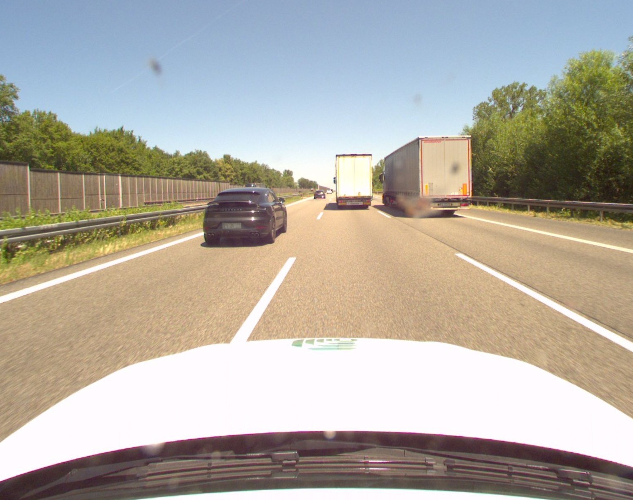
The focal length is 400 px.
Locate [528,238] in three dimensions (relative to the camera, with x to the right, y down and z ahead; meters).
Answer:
(5.96, -0.36, 11.45)

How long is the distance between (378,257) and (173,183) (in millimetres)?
63294

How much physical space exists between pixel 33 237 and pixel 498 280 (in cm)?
1027

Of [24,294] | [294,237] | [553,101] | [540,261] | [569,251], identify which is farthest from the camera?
[553,101]

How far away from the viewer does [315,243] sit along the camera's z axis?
11569mm

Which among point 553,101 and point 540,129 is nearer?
point 553,101

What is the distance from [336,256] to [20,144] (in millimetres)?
38678

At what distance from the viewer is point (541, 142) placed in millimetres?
25533

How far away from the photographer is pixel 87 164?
46.2 metres

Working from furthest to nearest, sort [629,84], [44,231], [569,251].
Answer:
[629,84] > [44,231] > [569,251]

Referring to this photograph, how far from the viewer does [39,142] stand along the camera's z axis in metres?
41.4

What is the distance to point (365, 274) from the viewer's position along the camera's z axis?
7241 millimetres

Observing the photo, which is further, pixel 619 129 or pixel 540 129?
pixel 540 129

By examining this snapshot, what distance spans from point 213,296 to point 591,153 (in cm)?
2348

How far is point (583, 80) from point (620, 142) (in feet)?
15.5

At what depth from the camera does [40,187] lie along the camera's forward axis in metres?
37.8

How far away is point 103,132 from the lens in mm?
56592

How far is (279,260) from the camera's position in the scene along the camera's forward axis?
890cm

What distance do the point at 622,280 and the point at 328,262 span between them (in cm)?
499

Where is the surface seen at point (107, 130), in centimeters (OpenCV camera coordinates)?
(-3273, -1851, 6149)

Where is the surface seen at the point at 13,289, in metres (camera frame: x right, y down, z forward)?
(-5.01, 0.60, 6.90)

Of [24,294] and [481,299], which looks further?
[24,294]

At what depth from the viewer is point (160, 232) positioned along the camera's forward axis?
48.1ft
